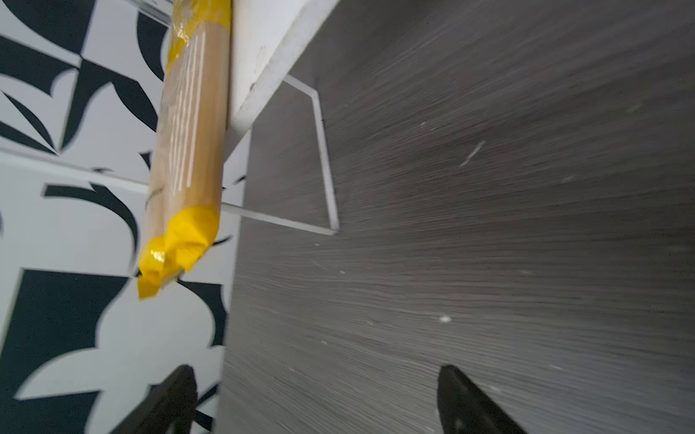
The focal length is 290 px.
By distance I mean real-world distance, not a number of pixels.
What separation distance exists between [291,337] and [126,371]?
32.3 cm

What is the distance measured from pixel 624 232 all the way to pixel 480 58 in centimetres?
14.5

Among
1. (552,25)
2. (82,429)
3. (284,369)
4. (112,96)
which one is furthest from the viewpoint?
(112,96)

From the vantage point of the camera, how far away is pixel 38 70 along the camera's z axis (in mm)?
397

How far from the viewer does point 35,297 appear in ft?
1.224

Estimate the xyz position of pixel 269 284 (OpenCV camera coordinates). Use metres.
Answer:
(-0.117, 0.092, 0.413)

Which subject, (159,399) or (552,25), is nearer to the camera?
(159,399)

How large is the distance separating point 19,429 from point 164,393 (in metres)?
0.538

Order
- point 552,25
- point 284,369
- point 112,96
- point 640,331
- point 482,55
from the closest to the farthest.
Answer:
point 640,331, point 552,25, point 482,55, point 284,369, point 112,96

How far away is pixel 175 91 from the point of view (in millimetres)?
172

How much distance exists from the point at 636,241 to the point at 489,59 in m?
0.144

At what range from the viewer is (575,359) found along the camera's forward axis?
16.6 centimetres

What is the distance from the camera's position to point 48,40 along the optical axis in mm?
409

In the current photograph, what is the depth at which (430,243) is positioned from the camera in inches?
9.35

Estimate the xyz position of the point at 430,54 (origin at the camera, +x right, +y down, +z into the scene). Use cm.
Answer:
(7.3, -13.6, 26.8)

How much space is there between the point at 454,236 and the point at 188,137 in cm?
18.7

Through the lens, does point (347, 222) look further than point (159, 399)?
Yes

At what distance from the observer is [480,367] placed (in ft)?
0.645

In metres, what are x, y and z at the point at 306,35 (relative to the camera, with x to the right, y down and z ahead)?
(-0.017, -0.066, 0.111)

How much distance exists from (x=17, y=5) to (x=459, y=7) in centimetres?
62.9

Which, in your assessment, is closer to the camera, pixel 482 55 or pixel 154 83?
pixel 482 55

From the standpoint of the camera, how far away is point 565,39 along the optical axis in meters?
0.194

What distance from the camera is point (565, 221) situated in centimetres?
17.9
